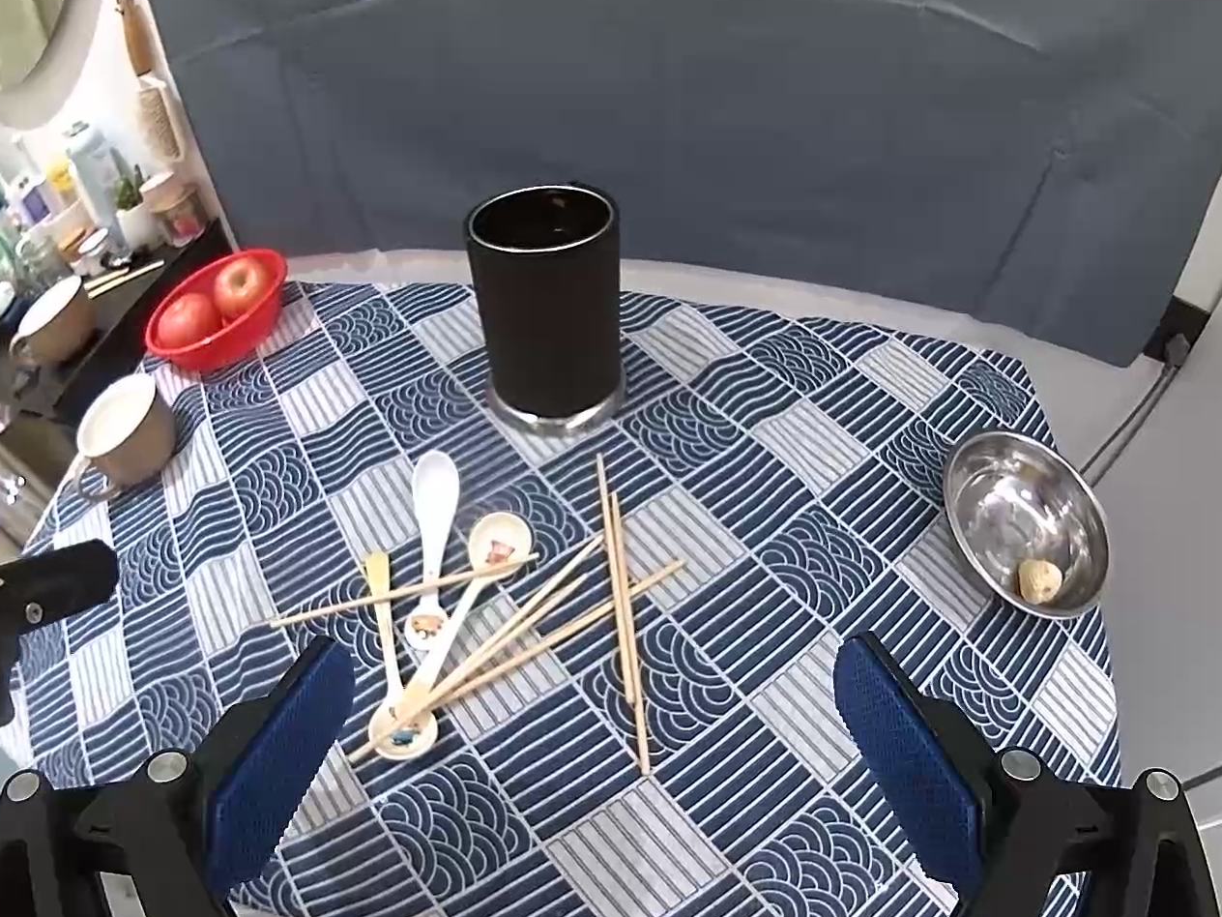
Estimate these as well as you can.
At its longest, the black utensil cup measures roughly nineteen centimetres.
